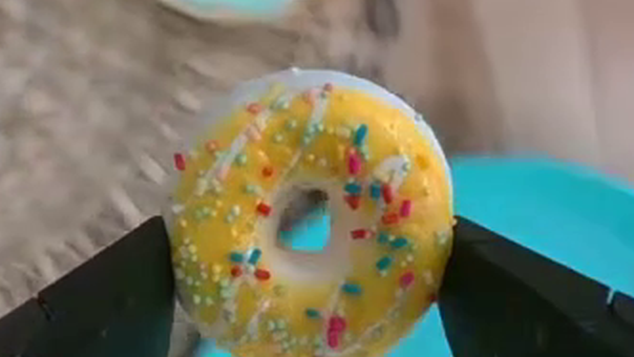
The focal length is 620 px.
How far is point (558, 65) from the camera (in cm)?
21.7
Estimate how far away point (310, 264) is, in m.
0.10
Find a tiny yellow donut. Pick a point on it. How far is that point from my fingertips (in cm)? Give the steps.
Where the fingertips would meet: at (318, 249), depth ≈ 10.9 cm
Tiny yellow donut: at (310, 130), depth ≈ 9.3 cm
Ahead = object depth - fingertip depth = 9.3 - 10.9 = -1.6 cm
Right of the fingertips ≈ -0.3 cm
Down from the fingertips ≈ -2.0 cm
Total distance = √(ahead² + right² + down²) = √((-1.6)² + (-0.3)² + (-2.0)²) = 2.6 cm
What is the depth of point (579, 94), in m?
0.22
